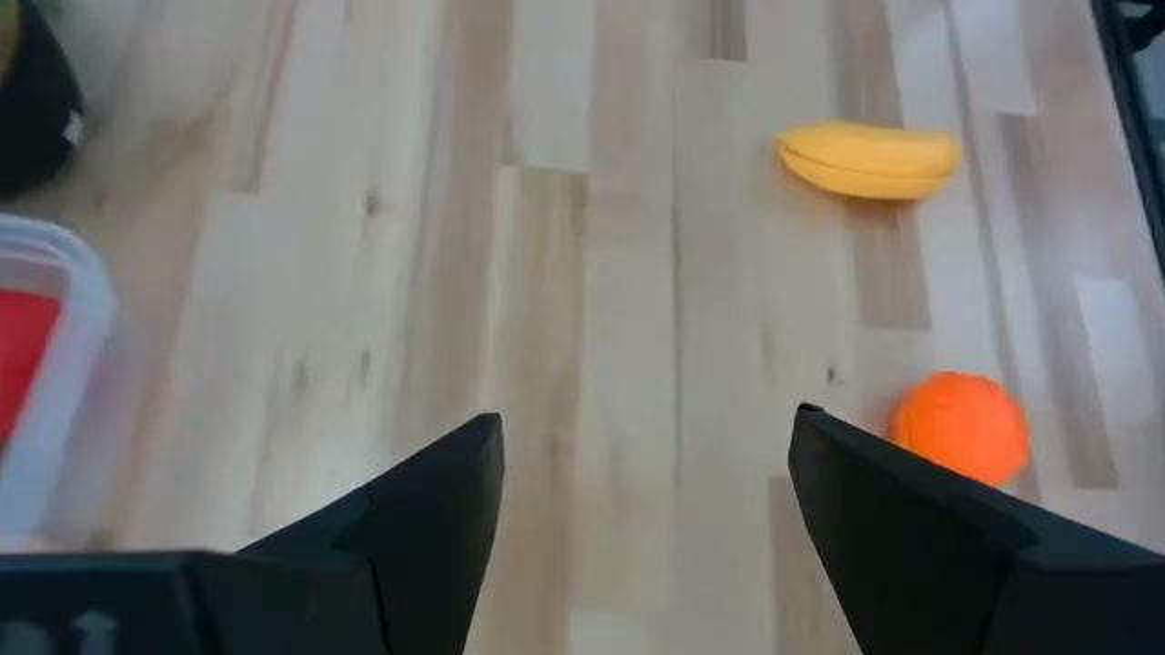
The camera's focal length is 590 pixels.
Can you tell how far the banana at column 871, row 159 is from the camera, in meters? 0.286 meters.
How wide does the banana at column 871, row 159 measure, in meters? 0.035 meters.
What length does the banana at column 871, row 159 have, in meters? 0.088 meters.
